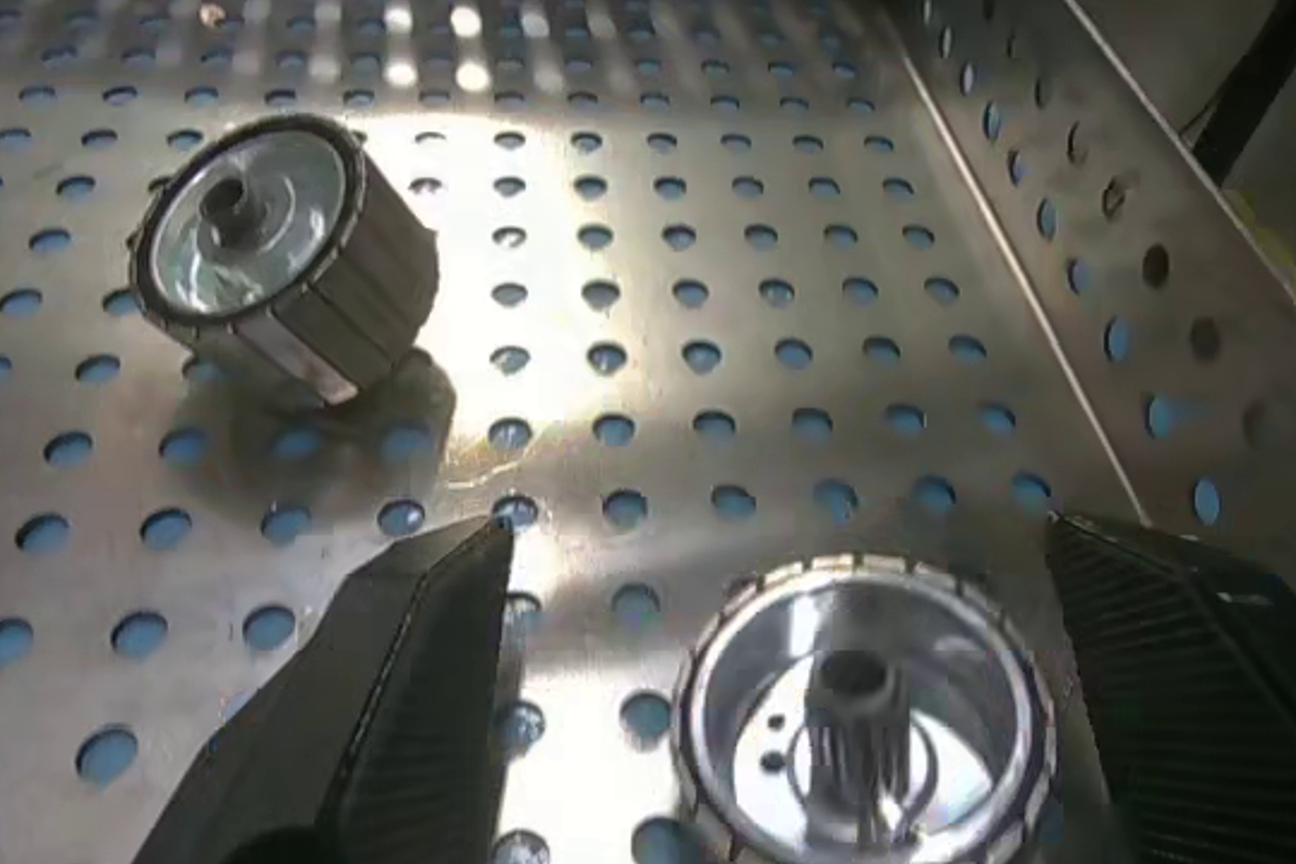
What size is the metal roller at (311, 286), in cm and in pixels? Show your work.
Physical size ≈ 4.1 cm
Opposite edges: (189, 163), (392, 367)
Size in pixels = √((392 - 189)² + (367 - 163)²) = 288 px
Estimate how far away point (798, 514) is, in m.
0.130
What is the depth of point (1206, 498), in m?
0.122
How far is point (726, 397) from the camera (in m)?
0.142
